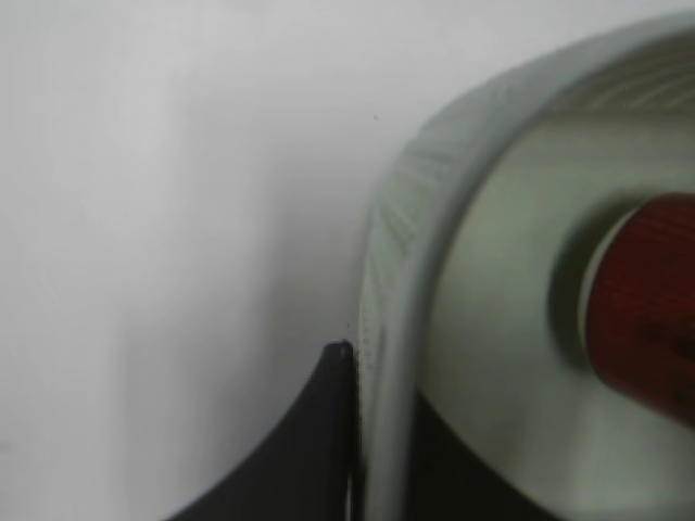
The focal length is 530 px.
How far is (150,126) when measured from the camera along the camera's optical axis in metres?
0.163

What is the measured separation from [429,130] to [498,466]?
12.0 centimetres

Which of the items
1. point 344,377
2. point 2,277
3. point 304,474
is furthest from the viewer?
point 2,277

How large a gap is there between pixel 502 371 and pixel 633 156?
0.273ft

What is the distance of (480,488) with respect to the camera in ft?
0.222

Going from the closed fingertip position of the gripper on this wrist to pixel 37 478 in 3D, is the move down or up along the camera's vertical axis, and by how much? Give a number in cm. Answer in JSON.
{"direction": "down", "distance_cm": 4.5}

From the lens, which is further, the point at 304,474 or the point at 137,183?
the point at 137,183

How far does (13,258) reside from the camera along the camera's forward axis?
16.3cm

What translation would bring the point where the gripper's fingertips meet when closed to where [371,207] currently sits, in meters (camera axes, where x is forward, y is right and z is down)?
(0.058, 0.005, -0.045)

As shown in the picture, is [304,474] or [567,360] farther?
[567,360]

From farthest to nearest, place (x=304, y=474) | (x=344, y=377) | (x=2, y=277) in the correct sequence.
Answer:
(x=2, y=277), (x=344, y=377), (x=304, y=474)

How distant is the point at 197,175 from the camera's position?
0.550 feet

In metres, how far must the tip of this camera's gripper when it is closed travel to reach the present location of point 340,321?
0.064

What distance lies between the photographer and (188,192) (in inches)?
6.62

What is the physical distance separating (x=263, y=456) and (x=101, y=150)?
0.121m

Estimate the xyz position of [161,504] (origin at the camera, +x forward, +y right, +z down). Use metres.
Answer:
(0.187, -0.066, 0.090)

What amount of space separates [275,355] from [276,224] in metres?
0.046

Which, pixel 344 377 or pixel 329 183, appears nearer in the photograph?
pixel 344 377

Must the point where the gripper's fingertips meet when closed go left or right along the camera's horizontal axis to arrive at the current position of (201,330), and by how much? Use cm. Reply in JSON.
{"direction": "left", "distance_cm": 5.1}

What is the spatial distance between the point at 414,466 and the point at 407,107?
12.6cm

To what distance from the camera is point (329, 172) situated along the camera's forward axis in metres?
0.174

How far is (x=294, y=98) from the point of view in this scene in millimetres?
168

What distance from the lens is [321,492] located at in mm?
67

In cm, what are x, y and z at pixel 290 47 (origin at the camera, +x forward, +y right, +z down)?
(16.5, -1.9, -6.1)

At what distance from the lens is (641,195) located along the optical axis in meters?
0.179

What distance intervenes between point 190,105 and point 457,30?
87mm

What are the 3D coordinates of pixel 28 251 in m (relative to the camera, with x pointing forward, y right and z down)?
(0.164, -0.098, 0.002)
